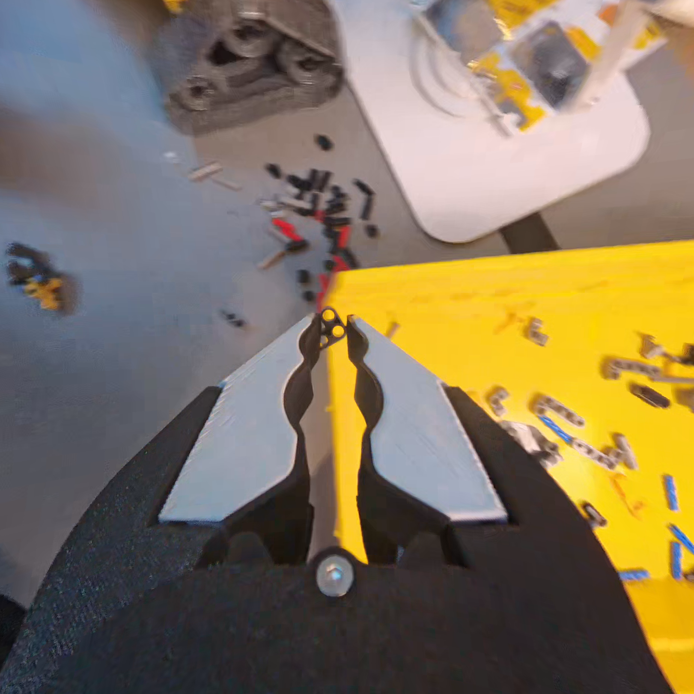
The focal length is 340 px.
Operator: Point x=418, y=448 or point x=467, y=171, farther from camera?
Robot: point x=467, y=171
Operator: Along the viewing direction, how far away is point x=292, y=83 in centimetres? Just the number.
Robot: 25.4
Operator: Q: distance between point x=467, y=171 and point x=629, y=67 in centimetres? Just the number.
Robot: 13.1
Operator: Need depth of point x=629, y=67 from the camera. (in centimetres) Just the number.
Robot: 24.9
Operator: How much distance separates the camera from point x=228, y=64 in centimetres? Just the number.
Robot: 24.6
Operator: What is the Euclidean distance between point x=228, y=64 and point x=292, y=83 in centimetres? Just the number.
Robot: 4.6
